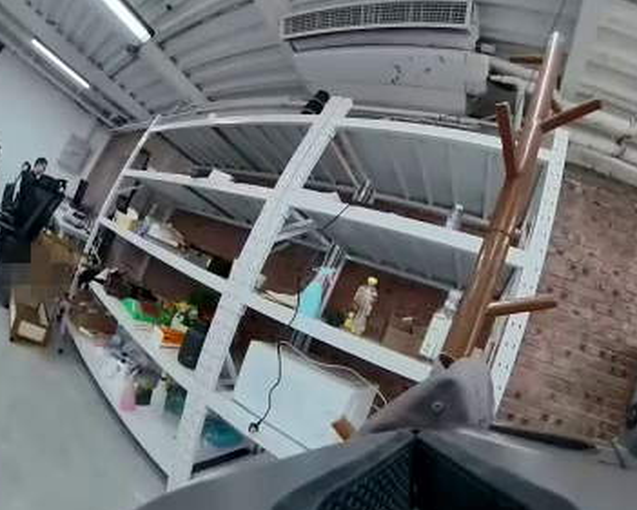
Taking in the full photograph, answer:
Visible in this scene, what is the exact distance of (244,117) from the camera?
5.193 ft

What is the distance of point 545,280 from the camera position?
1.073 metres

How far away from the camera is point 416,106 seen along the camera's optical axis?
1690 mm

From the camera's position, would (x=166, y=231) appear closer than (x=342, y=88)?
No

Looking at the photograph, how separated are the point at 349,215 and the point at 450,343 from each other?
2.545 feet

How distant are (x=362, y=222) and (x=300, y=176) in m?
0.361

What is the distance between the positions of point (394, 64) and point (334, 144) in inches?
27.41

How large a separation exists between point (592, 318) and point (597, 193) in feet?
2.613

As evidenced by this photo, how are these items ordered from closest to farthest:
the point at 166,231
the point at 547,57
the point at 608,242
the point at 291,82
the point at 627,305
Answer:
the point at 547,57 → the point at 627,305 → the point at 608,242 → the point at 166,231 → the point at 291,82

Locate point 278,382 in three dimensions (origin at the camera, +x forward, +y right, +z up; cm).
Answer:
(89.4, -15.2, -42.1)

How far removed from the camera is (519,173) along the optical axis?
0.893ft

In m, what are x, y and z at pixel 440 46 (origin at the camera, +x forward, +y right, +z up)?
(1.286, 0.583, 1.210)

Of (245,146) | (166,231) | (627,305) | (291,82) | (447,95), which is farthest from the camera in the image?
(291,82)

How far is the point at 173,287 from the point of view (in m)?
2.340

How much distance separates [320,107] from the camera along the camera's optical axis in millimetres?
1411

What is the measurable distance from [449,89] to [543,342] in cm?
154.7

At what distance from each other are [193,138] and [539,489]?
2.563 metres

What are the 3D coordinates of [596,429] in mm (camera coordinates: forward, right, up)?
(687, 1271, -823)

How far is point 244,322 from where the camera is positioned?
180.9cm

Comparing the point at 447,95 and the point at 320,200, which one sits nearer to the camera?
the point at 320,200

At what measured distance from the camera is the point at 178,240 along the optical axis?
232.0 centimetres

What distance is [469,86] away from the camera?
132.5 cm
